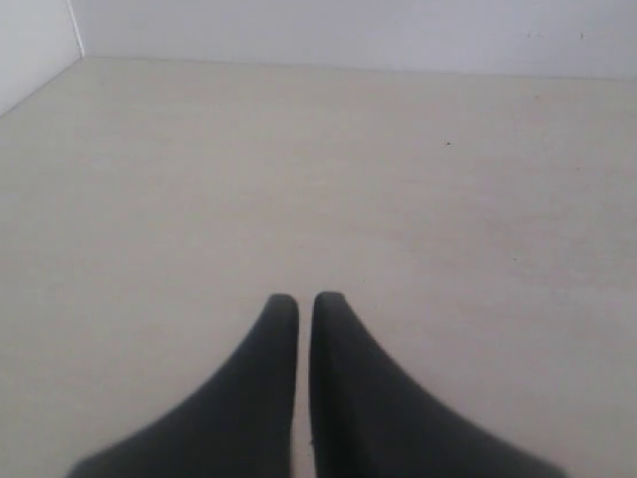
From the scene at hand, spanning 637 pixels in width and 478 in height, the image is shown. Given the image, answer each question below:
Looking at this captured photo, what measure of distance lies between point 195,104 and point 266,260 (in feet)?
0.886

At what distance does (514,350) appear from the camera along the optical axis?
326 millimetres

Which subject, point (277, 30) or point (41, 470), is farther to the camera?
point (277, 30)

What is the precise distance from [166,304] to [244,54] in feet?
1.312

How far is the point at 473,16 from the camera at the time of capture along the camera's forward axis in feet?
1.940

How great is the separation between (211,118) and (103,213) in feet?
0.566

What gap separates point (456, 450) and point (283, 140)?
0.475 m

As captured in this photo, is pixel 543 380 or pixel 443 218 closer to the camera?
pixel 543 380

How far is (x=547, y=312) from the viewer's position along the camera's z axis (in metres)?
0.347

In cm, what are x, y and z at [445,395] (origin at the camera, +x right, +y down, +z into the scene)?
(6.7, 8.2, 30.3)

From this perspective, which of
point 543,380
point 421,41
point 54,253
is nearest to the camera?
point 543,380

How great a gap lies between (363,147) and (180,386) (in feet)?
0.921

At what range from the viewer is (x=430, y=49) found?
0.622 m

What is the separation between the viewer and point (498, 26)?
1.950ft

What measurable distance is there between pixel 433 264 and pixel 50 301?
0.251 m

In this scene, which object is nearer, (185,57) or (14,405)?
(14,405)

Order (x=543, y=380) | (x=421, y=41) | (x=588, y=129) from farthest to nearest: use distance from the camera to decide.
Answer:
1. (x=421, y=41)
2. (x=588, y=129)
3. (x=543, y=380)

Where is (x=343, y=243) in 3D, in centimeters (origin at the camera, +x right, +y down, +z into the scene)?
(1.8, 0.3, 40.2)

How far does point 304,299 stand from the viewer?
11.1 cm

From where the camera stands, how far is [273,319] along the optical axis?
0.102m

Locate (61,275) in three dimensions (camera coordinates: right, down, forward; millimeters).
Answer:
(-174, 24, 382)

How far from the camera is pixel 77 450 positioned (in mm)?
284

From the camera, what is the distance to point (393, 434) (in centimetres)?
6.6
